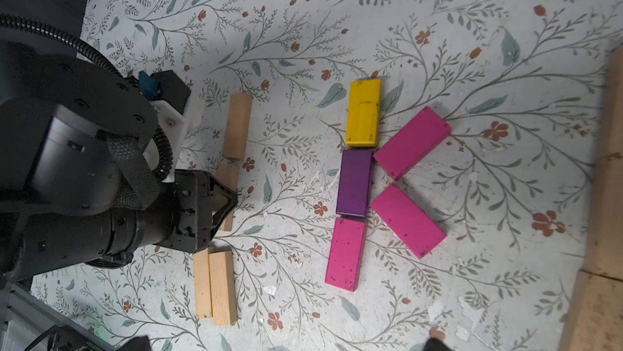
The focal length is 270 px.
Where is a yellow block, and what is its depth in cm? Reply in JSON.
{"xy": [365, 90], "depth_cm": 26.7}
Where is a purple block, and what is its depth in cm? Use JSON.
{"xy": [357, 158], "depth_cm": 26.4}
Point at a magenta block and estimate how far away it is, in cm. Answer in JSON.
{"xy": [428, 129], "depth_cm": 23.9}
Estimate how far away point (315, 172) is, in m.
0.30
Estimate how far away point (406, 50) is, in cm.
26.9
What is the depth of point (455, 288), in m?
0.23
